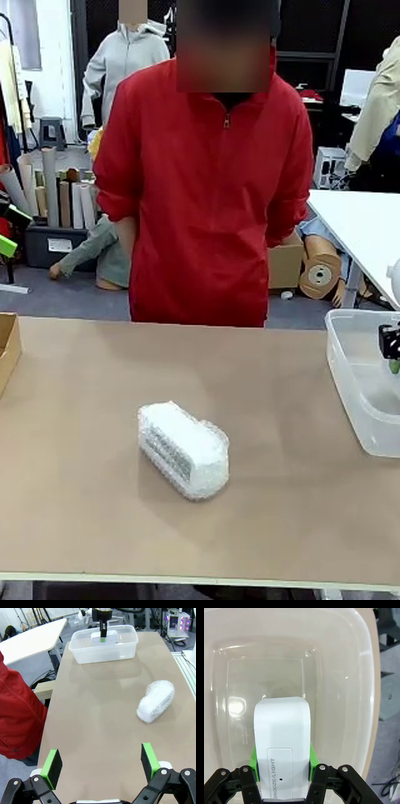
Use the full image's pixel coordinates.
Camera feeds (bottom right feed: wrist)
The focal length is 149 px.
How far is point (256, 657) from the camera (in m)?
0.208
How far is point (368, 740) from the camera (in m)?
0.131
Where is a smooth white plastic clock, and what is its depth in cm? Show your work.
Pixel: (281, 731)
Opposite edges: (256, 747), (310, 747)
Size in the image = 310 - 256 = 54 px
Physical size ~ 4.3 cm
Distance from the camera = focal length * physical size / size in the image = 149 * 4.3 / 54 = 11.9 cm
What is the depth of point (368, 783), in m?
1.363
